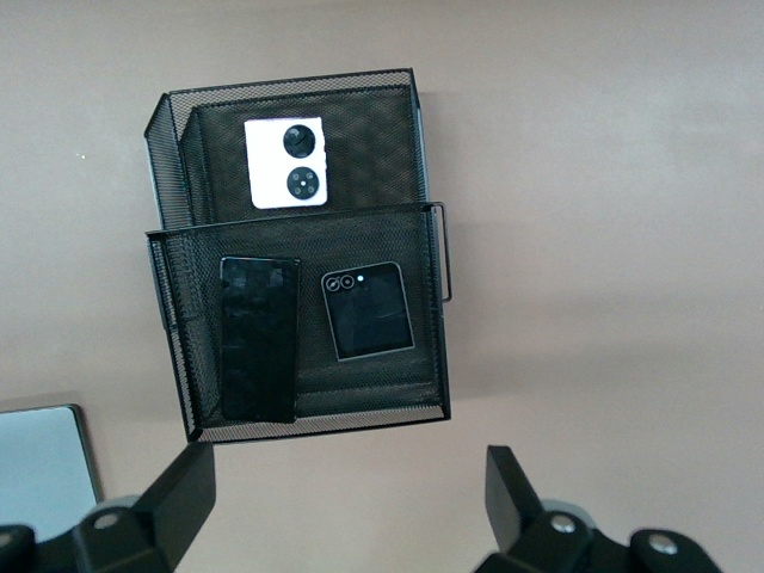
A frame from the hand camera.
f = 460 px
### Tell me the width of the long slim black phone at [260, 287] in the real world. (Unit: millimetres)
Roughly 68 millimetres.

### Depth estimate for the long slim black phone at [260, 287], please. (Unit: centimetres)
Roughly 41.1 centimetres.

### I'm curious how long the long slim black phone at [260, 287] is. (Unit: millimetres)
Roughly 153 millimetres.

